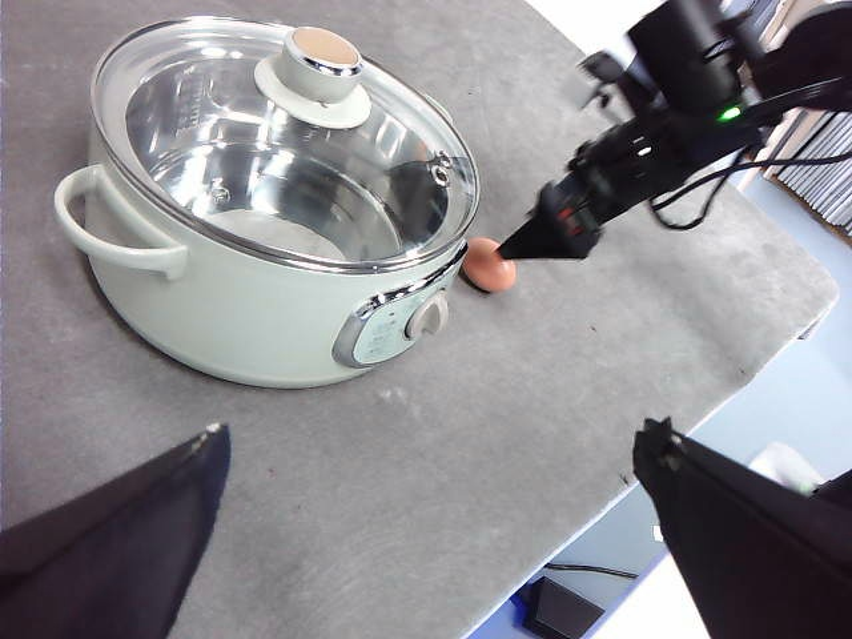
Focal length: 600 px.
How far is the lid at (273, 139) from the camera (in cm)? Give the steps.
Real span ~ 24.2 cm
Opposite edges: (92, 103), (476, 180)
Apparent span = sqrt((476 - 92)**2 + (180 - 103)**2) = 392 px
Distance from the camera = focal length * real span / apparent span = 600 * 24.2 / 392 = 37.0 cm
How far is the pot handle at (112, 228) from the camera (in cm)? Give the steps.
Real span ~ 6.7 cm
Opposite edges: (61, 180), (156, 270)
Apparent span = sqrt((156 - 61)**2 + (270 - 180)**2) = 131 px
Distance from the camera = focal length * real span / apparent span = 600 * 6.7 / 131 = 30.7 cm
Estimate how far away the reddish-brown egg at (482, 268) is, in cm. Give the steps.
Real span ~ 3.5 cm
Opposite edges: (470, 279), (500, 254)
Apparent span = sqrt((500 - 470)**2 + (279 - 254)**2) = 39 px
Distance from the camera = focal length * real span / apparent span = 600 * 3.5 / 39 = 53.8 cm
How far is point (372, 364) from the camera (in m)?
0.41
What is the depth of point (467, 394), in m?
0.48
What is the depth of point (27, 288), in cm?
40.8
